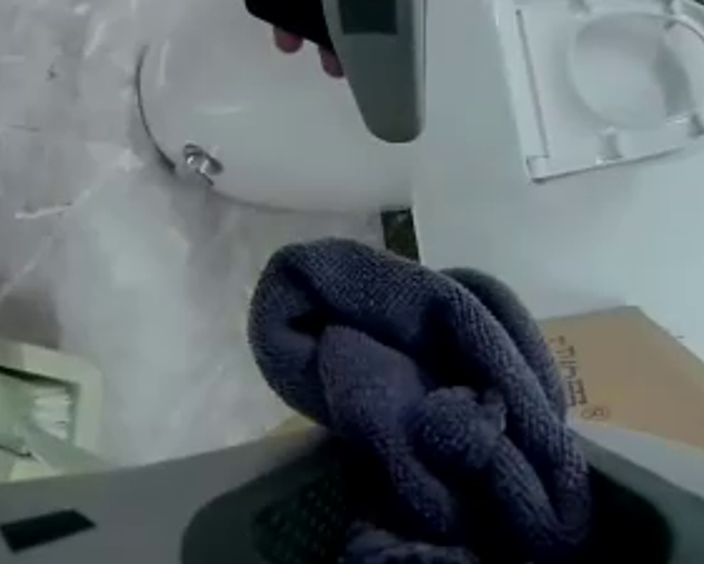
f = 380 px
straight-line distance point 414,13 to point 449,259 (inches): 36.0
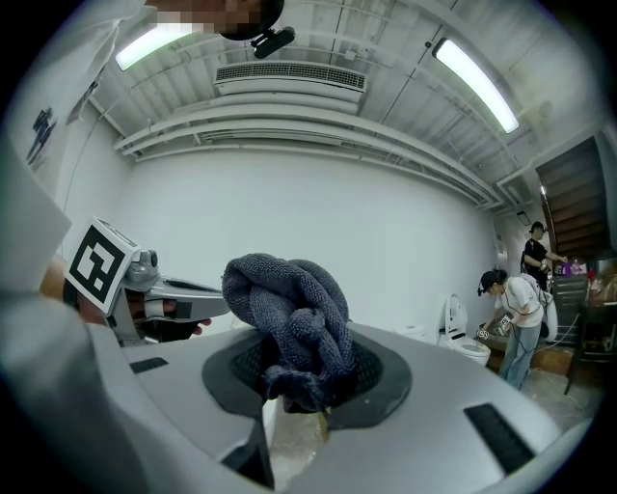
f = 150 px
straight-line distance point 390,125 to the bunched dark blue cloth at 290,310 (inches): 82.4
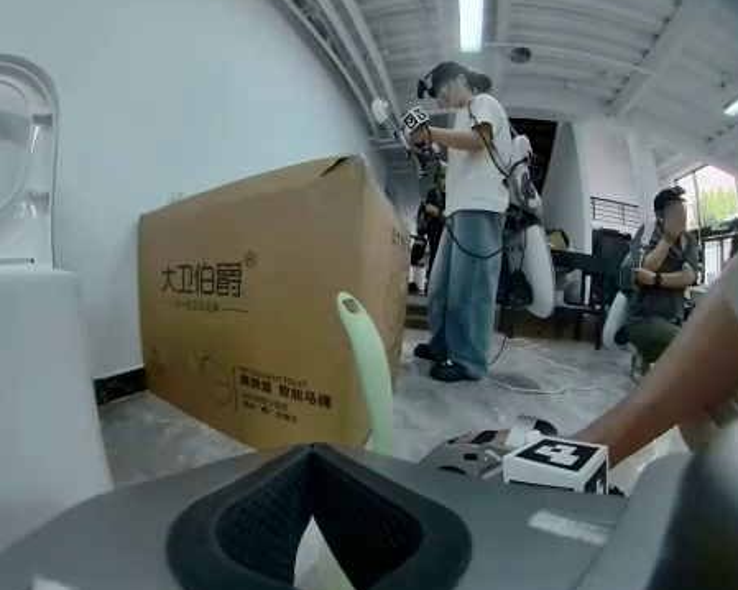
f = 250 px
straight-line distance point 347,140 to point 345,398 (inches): 107.7
